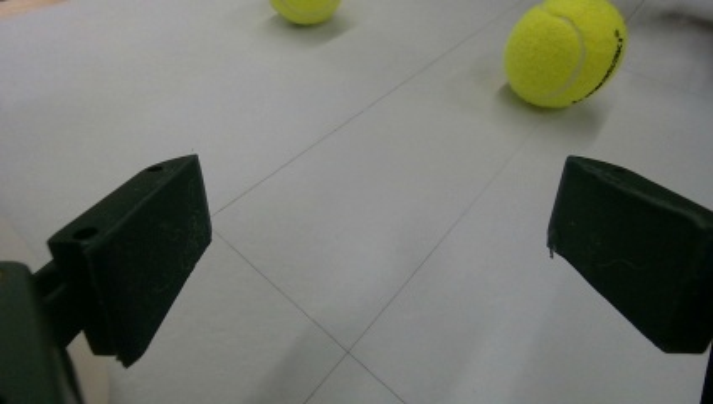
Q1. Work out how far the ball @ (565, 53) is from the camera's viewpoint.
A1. approximately 8.0 inches

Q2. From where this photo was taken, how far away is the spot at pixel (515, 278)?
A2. approximately 6.0 inches

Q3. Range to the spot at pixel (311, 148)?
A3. approximately 7.8 inches

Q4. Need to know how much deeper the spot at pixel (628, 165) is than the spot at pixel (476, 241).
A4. approximately 1.7 inches

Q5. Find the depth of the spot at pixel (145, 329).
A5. approximately 2.7 inches

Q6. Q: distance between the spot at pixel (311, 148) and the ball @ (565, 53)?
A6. approximately 6.0 inches

